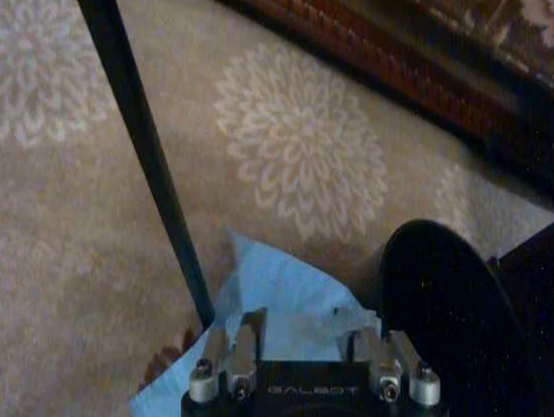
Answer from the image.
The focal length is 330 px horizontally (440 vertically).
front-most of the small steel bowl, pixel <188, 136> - can't see any small steel bowl
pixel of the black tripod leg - <145, 139>
